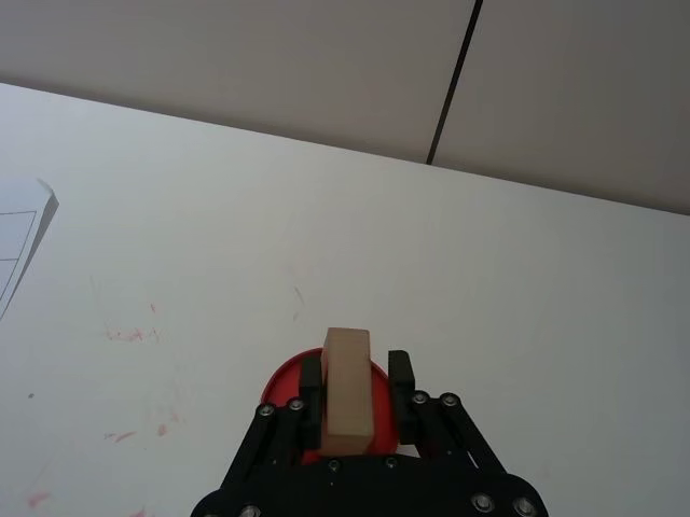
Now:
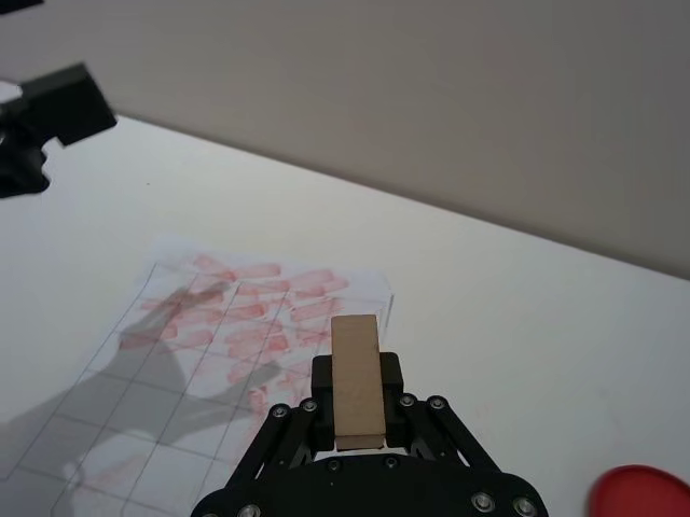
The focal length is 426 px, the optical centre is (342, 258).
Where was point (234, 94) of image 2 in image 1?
out of view
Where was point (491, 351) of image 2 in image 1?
[173, 246]
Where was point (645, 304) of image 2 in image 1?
[341, 177]
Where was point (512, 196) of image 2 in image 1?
[206, 83]
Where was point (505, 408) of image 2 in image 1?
[181, 301]
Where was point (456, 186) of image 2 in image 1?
[148, 79]
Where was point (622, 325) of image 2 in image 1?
[317, 200]
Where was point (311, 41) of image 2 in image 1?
out of view
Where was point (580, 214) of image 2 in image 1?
[275, 95]
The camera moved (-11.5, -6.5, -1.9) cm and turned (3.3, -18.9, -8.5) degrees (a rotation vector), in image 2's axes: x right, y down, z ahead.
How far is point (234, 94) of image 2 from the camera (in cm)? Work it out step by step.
In image 1: out of view, so can't triangulate
Depth ≈ 42.6 cm
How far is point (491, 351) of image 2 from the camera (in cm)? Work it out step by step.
In image 1: (173, 246)
Lens distortion: small
With the camera's turn undone = (173, 246) rotated by (-3.3, 18.9, 8.5) degrees = (323, 258)
Disparity in x = 323 − 491 = -168 px
Pixels from centre = 323 − 342 = -19 px
Depth = (focal length × move right − pixels from centre × move ahead) / disparity = (426 × (-11.5) − (-19) × (-1.9)) / (-168) = (-4899 − 36.1) / (-168) = -4935.1 / (-168) = 29.4 cm
